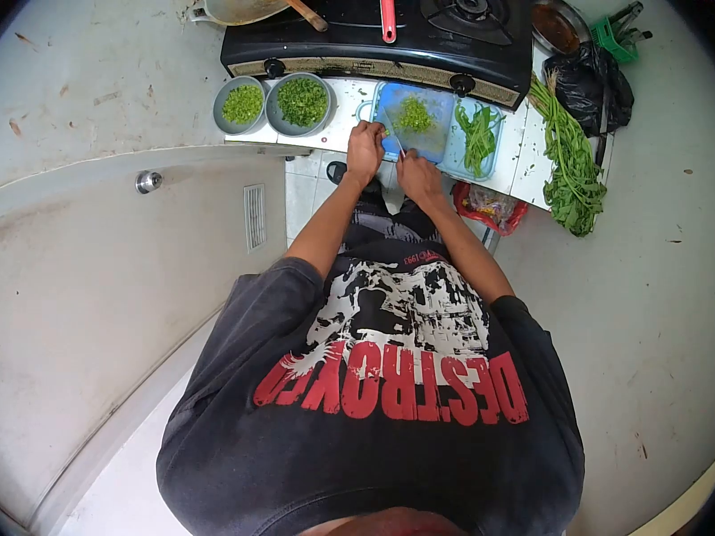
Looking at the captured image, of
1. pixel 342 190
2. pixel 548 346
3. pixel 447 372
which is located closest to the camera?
pixel 447 372

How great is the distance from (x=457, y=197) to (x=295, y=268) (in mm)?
975

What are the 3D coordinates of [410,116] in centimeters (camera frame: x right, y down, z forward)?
(12.0, -33.9, 53.9)

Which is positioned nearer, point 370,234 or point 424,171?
point 424,171

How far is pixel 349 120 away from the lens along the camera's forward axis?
1.951ft

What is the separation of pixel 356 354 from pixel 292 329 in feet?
0.272

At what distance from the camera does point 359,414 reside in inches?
7.99

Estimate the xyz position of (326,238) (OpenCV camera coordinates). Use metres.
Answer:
(-0.047, -0.045, 0.412)

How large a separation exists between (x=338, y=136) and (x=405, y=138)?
0.529 feet

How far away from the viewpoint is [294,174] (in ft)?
4.958

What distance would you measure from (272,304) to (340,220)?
187 millimetres

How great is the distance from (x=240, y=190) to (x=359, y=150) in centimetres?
77.1

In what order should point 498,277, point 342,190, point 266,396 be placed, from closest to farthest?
point 266,396, point 498,277, point 342,190

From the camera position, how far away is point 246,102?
57.8 centimetres

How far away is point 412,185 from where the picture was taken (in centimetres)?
52.9

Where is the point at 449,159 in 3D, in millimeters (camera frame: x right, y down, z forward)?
(217, -255, 586)

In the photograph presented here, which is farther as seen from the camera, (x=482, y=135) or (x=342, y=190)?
(x=482, y=135)

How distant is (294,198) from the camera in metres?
1.577

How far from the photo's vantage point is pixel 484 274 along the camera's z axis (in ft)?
1.305

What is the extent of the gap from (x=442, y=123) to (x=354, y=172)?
0.796 ft

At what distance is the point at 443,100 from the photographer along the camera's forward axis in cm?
52.0

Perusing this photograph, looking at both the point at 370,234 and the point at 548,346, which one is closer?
the point at 548,346

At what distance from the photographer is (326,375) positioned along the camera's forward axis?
9.17 inches
